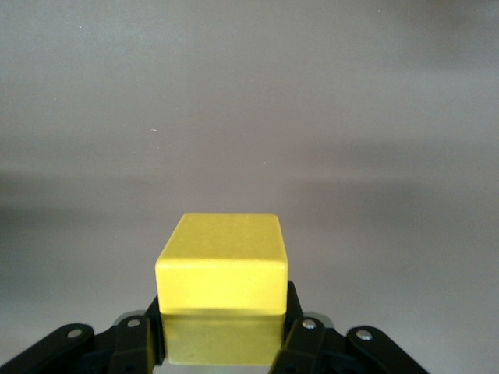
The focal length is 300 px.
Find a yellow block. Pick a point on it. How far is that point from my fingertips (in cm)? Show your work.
Where the fingertips would meet: at (231, 298), depth ≈ 16.4 cm
Yellow block: at (222, 262), depth ≈ 10.9 cm
Forward = object depth − fingertip depth = 10.9 − 16.4 = -5.5 cm
Right of the fingertips ≈ 0.0 cm
Down from the fingertips ≈ -3.3 cm
Distance = √(forward² + right² + down²) = √((-5.5)² + 0.0² + (-3.3)²) = 6.4 cm
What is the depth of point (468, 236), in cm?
44.3
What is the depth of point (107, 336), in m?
0.108
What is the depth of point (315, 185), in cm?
42.1
